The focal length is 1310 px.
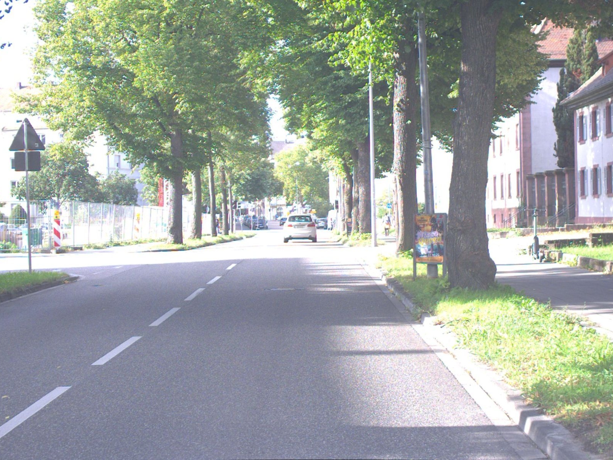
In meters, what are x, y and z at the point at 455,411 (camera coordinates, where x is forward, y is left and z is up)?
(9.89, -1.12, -1.36)

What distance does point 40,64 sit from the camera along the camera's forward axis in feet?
181

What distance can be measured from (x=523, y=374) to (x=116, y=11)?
4424 cm

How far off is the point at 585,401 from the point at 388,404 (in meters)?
1.75

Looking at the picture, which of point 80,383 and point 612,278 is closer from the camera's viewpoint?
point 80,383

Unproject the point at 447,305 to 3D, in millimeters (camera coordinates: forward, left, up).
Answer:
(17267, -1854, -987)

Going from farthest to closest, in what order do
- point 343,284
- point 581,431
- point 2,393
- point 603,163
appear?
point 603,163, point 343,284, point 2,393, point 581,431

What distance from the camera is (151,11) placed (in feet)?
171

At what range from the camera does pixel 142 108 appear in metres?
56.9

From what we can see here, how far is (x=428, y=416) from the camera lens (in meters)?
9.70

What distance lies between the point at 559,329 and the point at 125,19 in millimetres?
41230

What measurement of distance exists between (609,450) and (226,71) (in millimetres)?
49824

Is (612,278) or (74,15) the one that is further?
(74,15)

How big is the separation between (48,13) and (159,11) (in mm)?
5733

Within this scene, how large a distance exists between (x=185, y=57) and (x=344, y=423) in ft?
143

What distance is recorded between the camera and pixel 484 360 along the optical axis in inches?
479

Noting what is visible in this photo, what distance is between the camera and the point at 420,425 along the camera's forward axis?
363 inches

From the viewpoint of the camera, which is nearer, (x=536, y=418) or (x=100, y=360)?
(x=536, y=418)

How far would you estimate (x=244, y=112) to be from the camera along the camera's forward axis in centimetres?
6705

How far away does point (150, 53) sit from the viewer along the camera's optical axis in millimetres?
53555

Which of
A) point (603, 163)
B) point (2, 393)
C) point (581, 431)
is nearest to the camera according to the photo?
point (581, 431)

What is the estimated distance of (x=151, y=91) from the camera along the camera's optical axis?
56353 millimetres

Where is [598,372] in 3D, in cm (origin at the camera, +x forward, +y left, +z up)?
(1058, -236, -114)
